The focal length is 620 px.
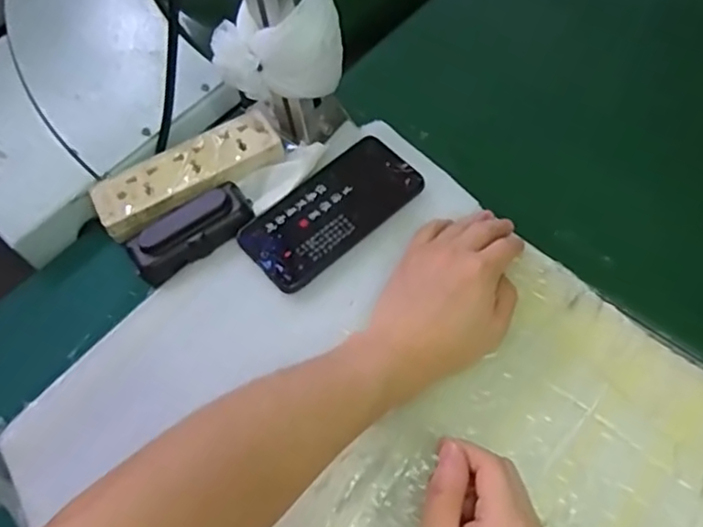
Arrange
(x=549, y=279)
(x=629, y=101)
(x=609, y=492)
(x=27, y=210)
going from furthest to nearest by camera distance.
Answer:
(x=629, y=101)
(x=27, y=210)
(x=549, y=279)
(x=609, y=492)

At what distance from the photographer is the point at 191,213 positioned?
52.4cm

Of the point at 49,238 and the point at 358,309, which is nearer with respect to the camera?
the point at 358,309

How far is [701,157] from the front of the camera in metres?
0.560

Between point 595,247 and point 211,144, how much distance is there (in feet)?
1.153

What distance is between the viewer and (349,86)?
2.020ft

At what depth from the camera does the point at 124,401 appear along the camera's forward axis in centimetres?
47.6

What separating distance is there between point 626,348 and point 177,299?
34.7 cm

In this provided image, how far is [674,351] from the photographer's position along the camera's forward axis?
45.8cm

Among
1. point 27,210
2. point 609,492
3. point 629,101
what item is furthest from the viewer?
point 629,101

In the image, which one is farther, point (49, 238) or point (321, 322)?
point (49, 238)

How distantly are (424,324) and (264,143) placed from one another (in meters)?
0.236

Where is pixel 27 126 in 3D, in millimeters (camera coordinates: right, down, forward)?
(-302, -129, 578)

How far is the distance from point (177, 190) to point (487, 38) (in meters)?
0.353

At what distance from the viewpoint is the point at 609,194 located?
564 millimetres

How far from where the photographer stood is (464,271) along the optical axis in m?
0.440

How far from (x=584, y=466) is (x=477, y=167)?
28.1 centimetres

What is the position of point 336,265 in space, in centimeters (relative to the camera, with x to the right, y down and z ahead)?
(-1.2, 0.0, 50.5)

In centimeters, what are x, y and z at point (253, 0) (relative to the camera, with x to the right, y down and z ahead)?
(-7.3, -19.6, 45.4)

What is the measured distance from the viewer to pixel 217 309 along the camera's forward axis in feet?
1.629

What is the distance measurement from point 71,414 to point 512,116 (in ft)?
1.542

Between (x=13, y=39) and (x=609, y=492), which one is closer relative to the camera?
(x=609, y=492)

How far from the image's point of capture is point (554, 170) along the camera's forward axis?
580mm
